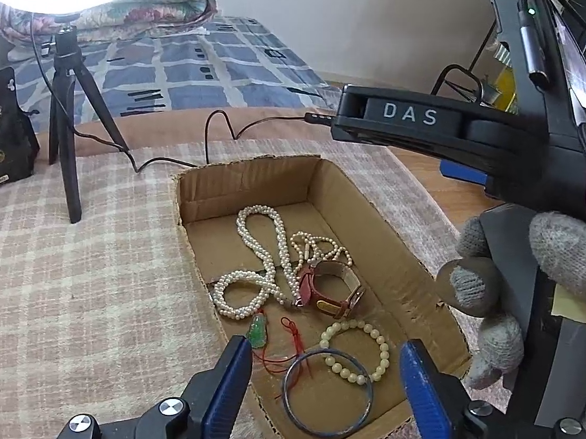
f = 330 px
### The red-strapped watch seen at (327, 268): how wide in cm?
5.6

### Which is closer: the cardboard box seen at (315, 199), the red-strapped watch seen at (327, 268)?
red-strapped watch

